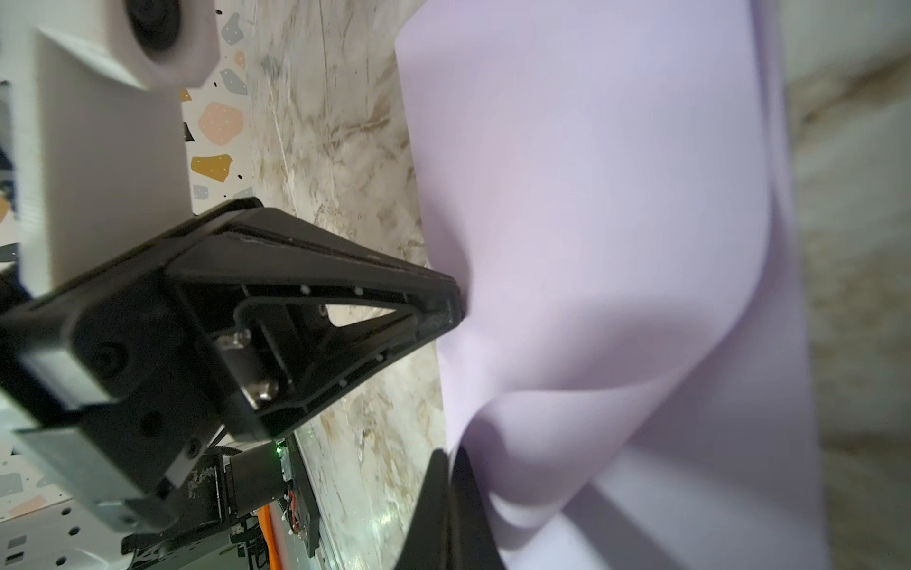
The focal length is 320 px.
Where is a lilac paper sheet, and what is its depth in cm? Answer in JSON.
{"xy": [596, 157], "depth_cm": 6.2}
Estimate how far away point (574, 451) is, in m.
0.082
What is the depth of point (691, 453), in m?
0.063
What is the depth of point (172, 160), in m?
0.102
